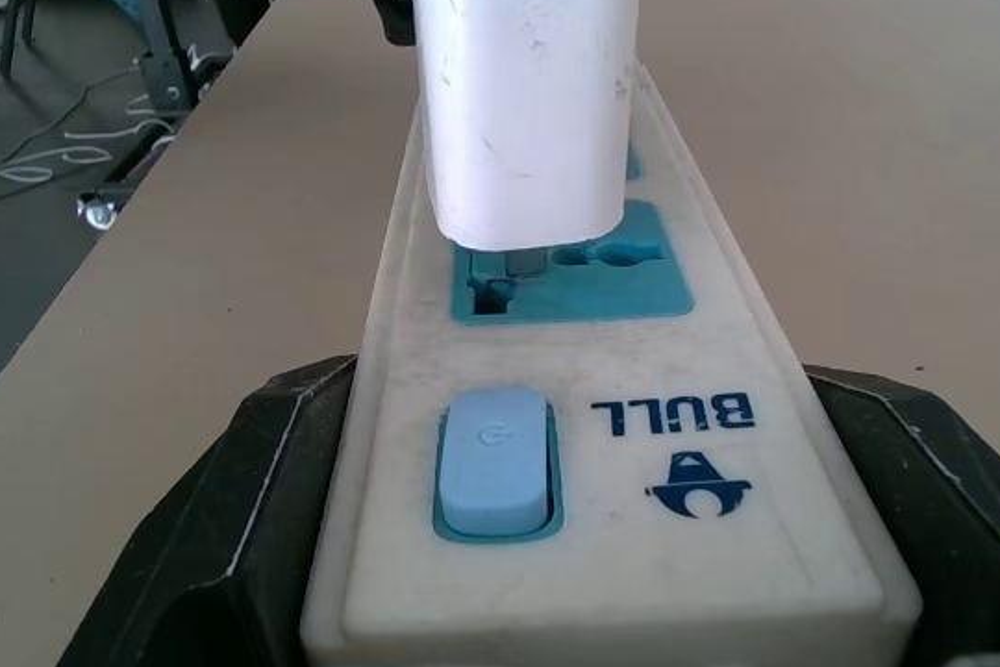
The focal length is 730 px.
Q: Which way should the camera pan to push the long white power strip further from the centre of the view, right or left?
A: Left
Q: If the switch rolls and bumps the long white power strip, does the long white power strip get pushed right or left as the camera sees it?
A: Right
